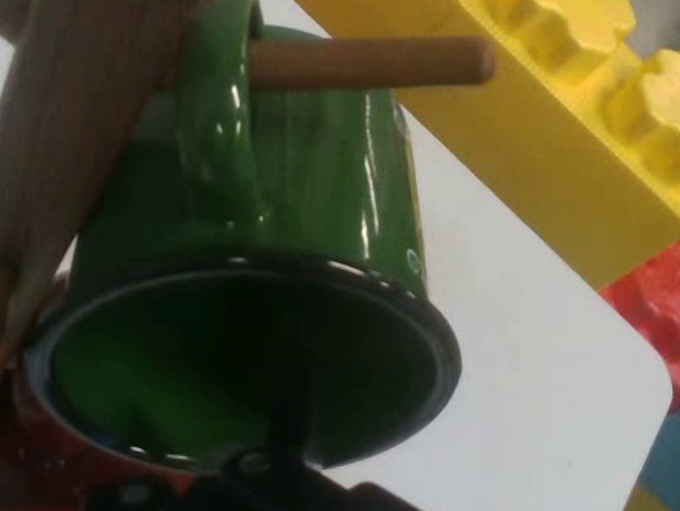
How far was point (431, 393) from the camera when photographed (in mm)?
198

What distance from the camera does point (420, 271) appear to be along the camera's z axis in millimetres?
191

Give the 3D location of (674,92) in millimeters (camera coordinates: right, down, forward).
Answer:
(309, -151, 851)

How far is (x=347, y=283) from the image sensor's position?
0.547ft

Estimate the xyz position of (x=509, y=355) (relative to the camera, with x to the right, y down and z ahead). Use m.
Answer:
(0.096, 0.057, 0.527)

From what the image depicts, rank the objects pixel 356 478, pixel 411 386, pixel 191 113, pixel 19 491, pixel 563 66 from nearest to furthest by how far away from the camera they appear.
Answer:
1. pixel 191 113
2. pixel 411 386
3. pixel 19 491
4. pixel 356 478
5. pixel 563 66

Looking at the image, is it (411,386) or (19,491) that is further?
(19,491)

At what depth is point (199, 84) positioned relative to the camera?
156mm

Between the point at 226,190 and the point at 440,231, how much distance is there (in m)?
0.394

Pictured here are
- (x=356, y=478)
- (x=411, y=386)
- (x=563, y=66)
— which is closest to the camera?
(x=411, y=386)

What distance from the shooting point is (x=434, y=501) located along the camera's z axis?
0.459 metres

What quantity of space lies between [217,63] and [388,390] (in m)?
0.089

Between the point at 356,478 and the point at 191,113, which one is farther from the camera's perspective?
the point at 356,478

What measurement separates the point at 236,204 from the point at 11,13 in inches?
1.95

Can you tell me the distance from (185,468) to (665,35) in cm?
195.6

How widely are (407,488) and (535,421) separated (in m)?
0.097

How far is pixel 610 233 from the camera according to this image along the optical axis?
88.2 cm

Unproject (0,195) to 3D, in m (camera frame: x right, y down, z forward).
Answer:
(-0.069, -0.012, 0.189)

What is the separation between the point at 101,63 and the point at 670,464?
98.4 cm

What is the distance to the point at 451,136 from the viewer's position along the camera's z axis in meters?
0.917

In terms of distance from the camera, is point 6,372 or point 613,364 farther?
point 613,364

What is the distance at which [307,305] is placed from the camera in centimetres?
22.4

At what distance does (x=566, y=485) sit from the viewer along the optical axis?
50.0 cm
